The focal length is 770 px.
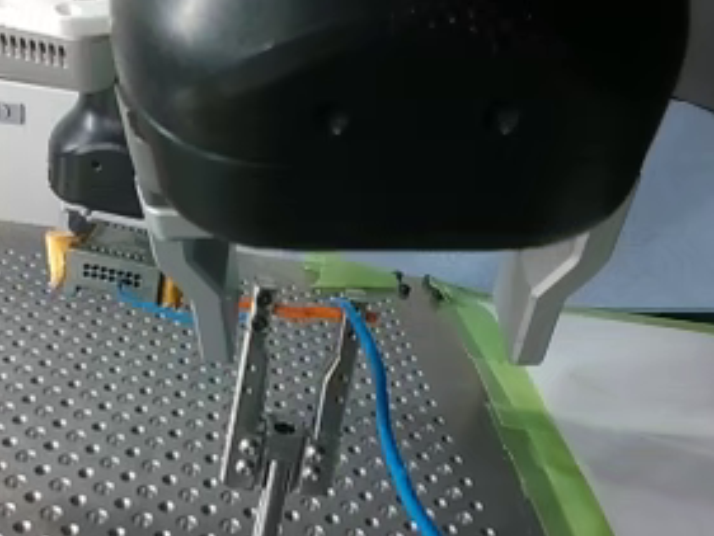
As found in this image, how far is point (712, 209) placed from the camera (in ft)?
3.016

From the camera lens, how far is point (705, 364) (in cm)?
67.8

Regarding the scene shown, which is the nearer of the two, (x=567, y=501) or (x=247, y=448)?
(x=247, y=448)

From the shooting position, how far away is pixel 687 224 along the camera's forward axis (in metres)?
0.887

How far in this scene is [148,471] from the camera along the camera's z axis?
1.249 ft

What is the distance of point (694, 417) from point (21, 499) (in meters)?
0.464

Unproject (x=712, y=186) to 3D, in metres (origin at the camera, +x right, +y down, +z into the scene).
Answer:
(0.427, -0.097, 0.964)

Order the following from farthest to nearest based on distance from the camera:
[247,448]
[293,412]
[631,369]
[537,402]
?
[631,369]
[537,402]
[293,412]
[247,448]

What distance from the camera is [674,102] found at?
1171 mm

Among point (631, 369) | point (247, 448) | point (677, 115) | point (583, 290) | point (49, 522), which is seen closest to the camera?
point (247, 448)

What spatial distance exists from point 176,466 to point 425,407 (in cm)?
17.3

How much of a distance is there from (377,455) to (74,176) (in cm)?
22.1

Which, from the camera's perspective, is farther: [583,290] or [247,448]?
[583,290]

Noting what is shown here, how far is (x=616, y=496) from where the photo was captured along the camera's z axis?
0.448m

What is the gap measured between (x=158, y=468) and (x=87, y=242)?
11.8cm

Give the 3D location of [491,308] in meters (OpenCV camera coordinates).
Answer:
(0.117, 0.036, 0.680)

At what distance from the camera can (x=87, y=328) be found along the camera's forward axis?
49.7cm

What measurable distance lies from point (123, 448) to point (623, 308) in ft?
1.749

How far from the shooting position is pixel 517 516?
0.406 meters

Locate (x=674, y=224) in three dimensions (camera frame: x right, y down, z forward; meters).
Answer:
(0.351, -0.047, 0.884)

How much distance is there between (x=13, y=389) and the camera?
421 mm

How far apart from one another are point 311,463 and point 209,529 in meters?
0.155
